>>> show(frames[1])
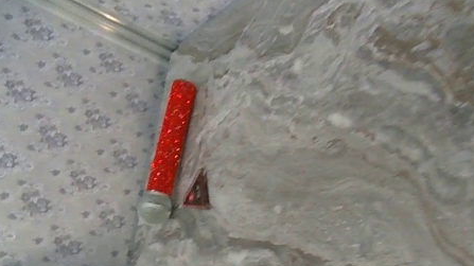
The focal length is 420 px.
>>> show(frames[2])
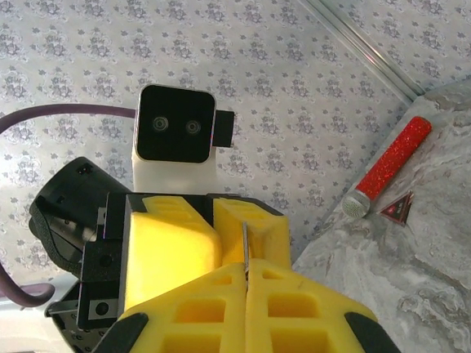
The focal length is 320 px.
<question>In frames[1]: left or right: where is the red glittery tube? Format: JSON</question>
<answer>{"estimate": "left"}</answer>
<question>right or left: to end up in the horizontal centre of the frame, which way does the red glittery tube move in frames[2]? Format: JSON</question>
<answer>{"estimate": "left"}</answer>
